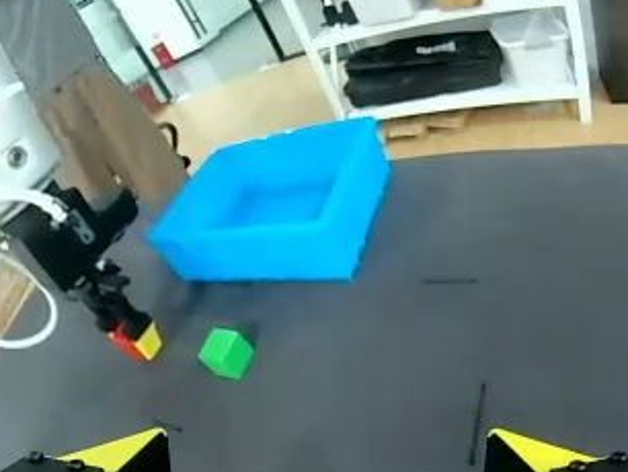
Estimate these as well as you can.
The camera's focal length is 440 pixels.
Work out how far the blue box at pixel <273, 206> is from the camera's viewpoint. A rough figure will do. 53 cm.
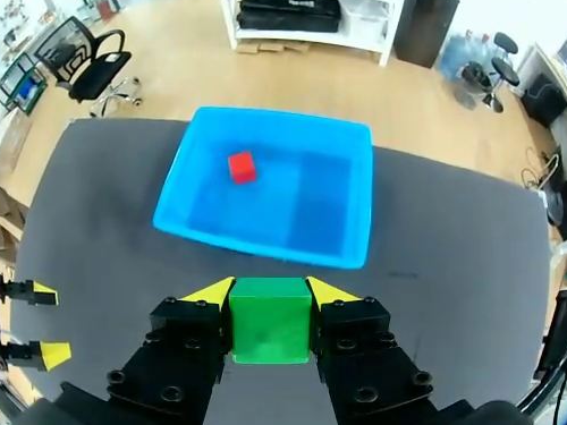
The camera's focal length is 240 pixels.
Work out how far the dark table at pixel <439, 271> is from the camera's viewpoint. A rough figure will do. 27 cm.
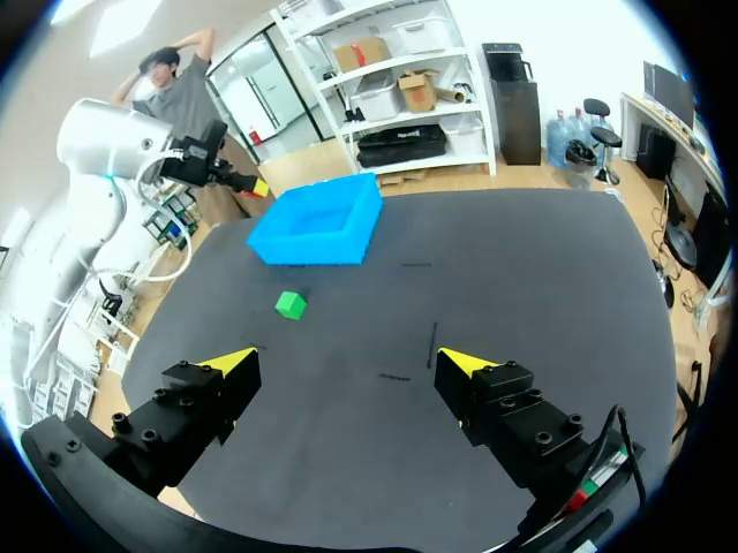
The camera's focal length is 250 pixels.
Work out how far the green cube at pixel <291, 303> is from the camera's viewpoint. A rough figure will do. 35 cm.
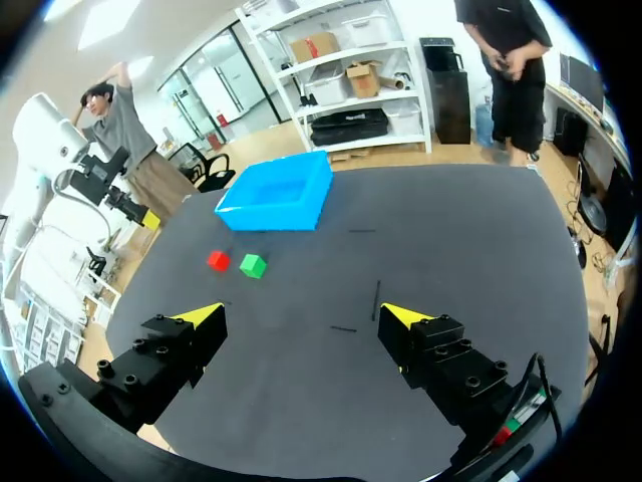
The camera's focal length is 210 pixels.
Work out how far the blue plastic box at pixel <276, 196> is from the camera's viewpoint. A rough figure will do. 51 cm.
